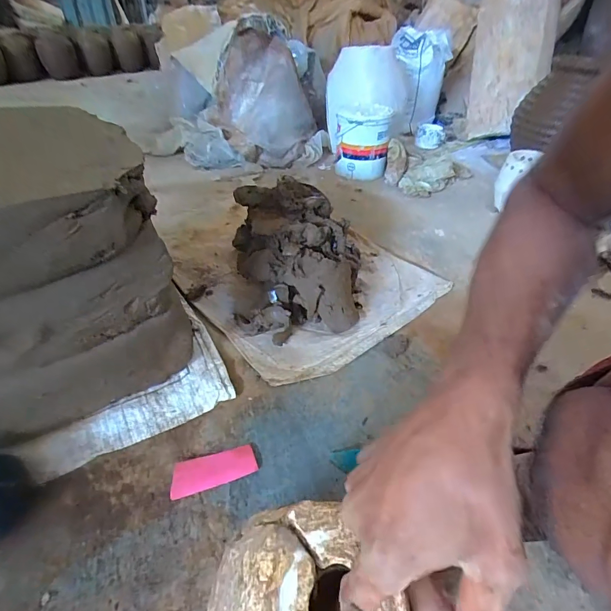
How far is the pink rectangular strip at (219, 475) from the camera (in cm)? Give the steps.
Opposite edges: (170, 484), (257, 458)
Real size ≈ 12.1 cm
Size in pixels = √((257 − 170)² + (484 − 458)²) = 91 px
Focal length ≈ 390 px
Depth = focal length × real size / size in pixels = 390 × 12.1 / 91 = 51.9 cm
